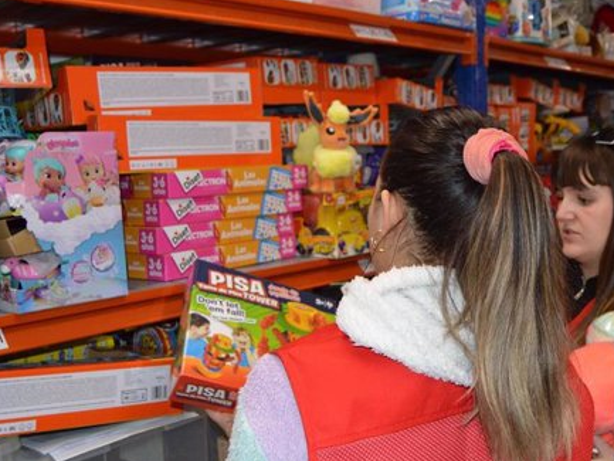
Now determine: pixel (341, 217) or the cardboard box located at (145, 94), which is farther from the camera? Answer: pixel (341, 217)
the depth at pixel (444, 356)? No need to be exact. Say it as you would aloud. Answer: five feet
What's the depth of pixel (414, 314) in this frame? No need to be exact. Say it as you would aloud. Answer: five feet
Under 8 feet from the camera, pixel (393, 421)? Answer: yep
Calculate the distance from pixel (444, 356) to the cardboard box located at (145, 94). No need to be exact. Say it as you would aloud. Answer: three feet
